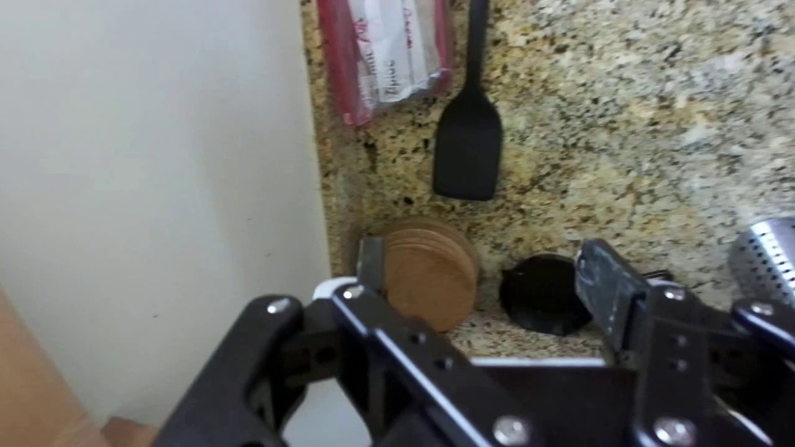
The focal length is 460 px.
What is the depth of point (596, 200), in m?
0.67
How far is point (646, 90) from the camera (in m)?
0.58
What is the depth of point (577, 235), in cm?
70.9
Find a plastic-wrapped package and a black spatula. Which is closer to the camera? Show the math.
Plastic-wrapped package: at (387, 36), depth ≈ 56.7 cm
Black spatula: at (470, 126), depth ≈ 66.7 cm
Comparison: 56.7 < 66.7
Closer to the camera: plastic-wrapped package
